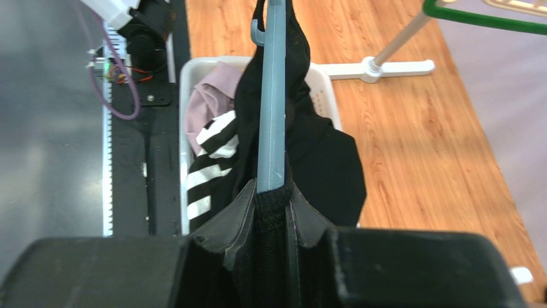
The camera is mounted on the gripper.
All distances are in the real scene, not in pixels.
What's the distance between the spot at (384, 168) and the spot at (404, 14)?
Around 482 mm
Which one is closer to the lens, the spot at (384, 168) or the spot at (85, 174), in this image?
The spot at (85, 174)
What is the depth value of the spot at (404, 14)?
Around 779 mm
Is the spot at (189, 210) nearer than 230 mm to the camera or not? True or false?
False
I need to know if the spot at (447, 201) is closer than 1000 mm to the camera. True or false?
True
Quick one: depth of the spot at (358, 114)?
Around 631 mm
